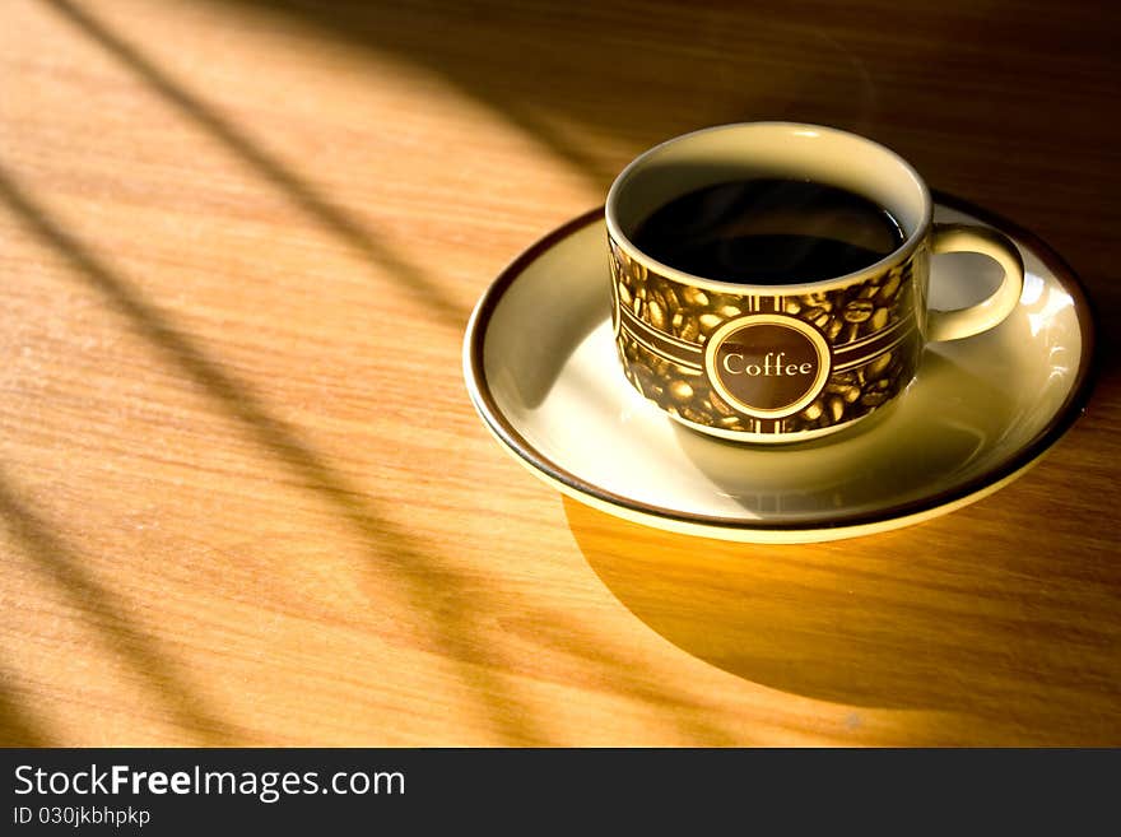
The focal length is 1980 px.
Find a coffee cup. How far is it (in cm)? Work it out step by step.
Location: (781, 279)
Endpoints: (613, 275), (1022, 283)
Apparent size = sqrt((1022 - 613)^2 + (283 - 275)^2) = 409 px
Actual size: about 10.1 cm
Distance from the camera = focal length * actual size / apparent size = 1980 * 10.1 / 409 = 48.9 cm
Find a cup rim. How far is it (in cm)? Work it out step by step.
Location: (772, 287)
Endpoints: (604, 215), (933, 218)
Apparent size = sqrt((933 - 604)^2 + (218 - 215)^2) = 329 px
Actual size: about 7.7 cm
Distance from the camera = focal length * actual size / apparent size = 1980 * 7.7 / 329 = 46.3 cm
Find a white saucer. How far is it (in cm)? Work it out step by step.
Location: (770, 486)
Endpoints: (474, 399), (1080, 409)
Apparent size = sqrt((1080 - 474)^2 + (409 - 399)^2) = 606 px
Actual size: about 15.2 cm
Distance from the camera = focal length * actual size / apparent size = 1980 * 15.2 / 606 = 49.7 cm
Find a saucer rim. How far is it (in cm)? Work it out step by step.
Location: (784, 526)
Endpoints: (483, 419), (1084, 404)
Apparent size = sqrt((1084 - 483)^2 + (419 - 404)^2) = 601 px
Actual size: about 14.0 cm
Distance from the camera = focal length * actual size / apparent size = 1980 * 14.0 / 601 = 46.1 cm
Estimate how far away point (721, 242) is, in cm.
50.2
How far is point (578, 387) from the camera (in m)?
0.519
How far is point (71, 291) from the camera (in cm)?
60.2
